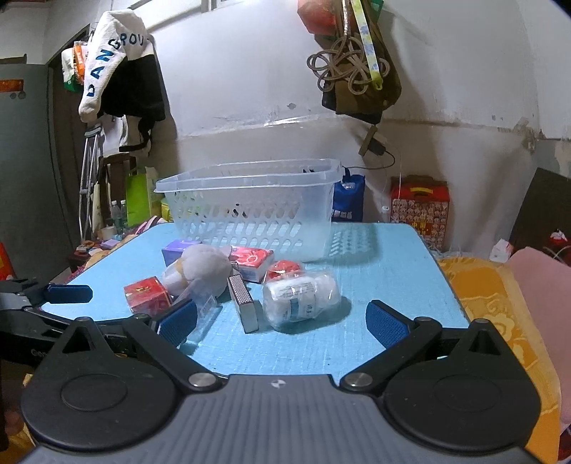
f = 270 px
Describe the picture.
Black gripper fingers reach toward a light blue table holding a clear plastic basket and a group of small packaged items, with bags and clothing hanging on the wall behind.
Quick check: how far is the wrapped roll located at <300, 296> from the point located at <244, 303> (centimetres)? Tell me briefly.
I'd say 5.1 cm.
Estimate the distance from the camera to the point located at <244, 303>. Use centimetres. Tell me briefly.
It's about 23.7 cm away.
Range to the wrapped roll located at <300, 296> (centimetres)? Tell me briefly.
It's roughly 24.1 cm from the lens.
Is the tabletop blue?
Yes, it's light blue.
distance camera the surface at <377, 187>
Use centimetres. Tell me briefly.
Approximately 108.4 cm.
